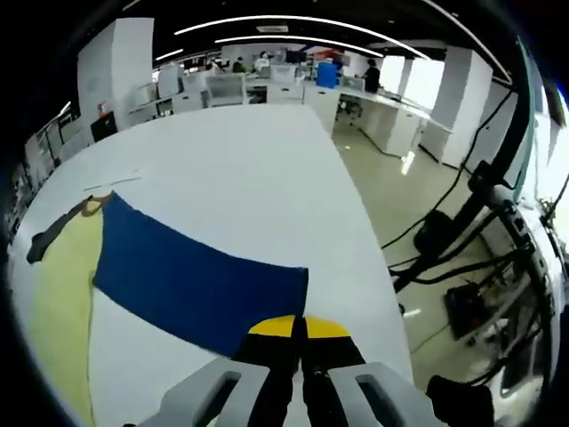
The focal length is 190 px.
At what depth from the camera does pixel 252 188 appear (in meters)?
0.306

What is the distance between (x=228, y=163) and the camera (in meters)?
0.356

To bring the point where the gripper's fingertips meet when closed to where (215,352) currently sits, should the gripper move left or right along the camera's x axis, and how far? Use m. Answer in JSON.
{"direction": "left", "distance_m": 0.085}

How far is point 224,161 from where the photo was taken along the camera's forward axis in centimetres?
36.0

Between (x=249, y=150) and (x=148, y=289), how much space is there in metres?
0.348

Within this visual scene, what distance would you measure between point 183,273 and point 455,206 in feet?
8.903

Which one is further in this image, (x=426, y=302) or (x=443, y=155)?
(x=443, y=155)

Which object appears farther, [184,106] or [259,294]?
[184,106]

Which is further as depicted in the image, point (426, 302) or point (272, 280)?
point (426, 302)

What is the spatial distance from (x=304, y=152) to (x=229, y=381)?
0.430 m

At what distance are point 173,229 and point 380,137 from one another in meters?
2.889

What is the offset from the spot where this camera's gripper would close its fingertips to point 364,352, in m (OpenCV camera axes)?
(0.061, 0.074, 0.026)

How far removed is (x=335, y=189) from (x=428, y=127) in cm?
359.2

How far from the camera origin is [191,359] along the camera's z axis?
131mm

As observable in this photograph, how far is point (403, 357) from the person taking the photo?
147 mm

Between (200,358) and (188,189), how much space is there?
0.877 feet

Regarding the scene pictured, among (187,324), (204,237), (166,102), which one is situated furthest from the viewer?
(166,102)

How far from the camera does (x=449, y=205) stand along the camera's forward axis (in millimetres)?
1758

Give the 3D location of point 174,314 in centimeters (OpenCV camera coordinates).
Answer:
(-12.1, 8.8, 14.8)

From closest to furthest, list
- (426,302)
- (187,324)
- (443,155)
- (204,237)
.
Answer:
(187,324) < (204,237) < (426,302) < (443,155)

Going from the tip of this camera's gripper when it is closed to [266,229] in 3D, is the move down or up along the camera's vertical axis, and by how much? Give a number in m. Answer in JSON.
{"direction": "up", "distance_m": 0.053}

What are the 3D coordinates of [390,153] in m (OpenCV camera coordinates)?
(1.379, -1.065, 2.317)

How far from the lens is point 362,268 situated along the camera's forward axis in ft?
0.734

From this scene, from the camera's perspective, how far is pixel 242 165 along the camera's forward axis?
13.94 inches

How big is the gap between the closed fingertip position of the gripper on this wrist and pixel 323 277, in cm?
8.7

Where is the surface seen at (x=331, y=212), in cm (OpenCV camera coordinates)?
(5.6, -2.3, 28.5)

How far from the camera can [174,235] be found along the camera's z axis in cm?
21.3
